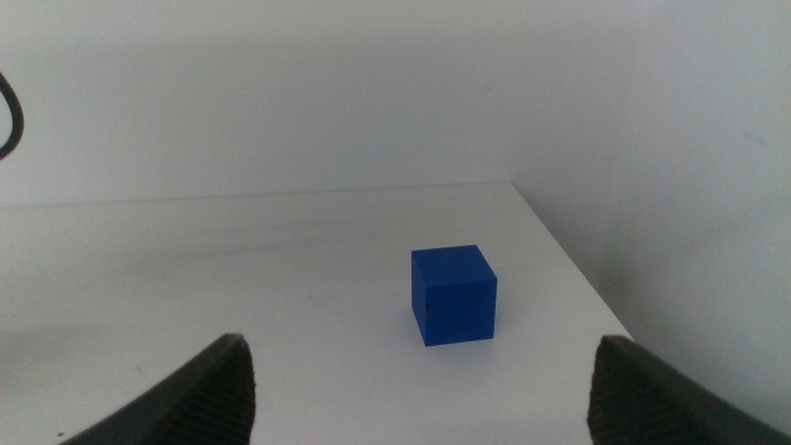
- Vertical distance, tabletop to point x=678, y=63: 6.0 inches
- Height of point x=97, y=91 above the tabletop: 4.9 inches
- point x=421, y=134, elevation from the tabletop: 2.6 inches
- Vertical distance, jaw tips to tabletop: 6.9 inches
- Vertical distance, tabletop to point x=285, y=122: 3.4 inches
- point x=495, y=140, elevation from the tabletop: 2.1 inches
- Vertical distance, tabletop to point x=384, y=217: 0.0 inches
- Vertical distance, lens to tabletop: 10.1 inches
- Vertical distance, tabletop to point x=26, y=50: 6.6 inches
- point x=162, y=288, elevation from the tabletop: 0.0 inches
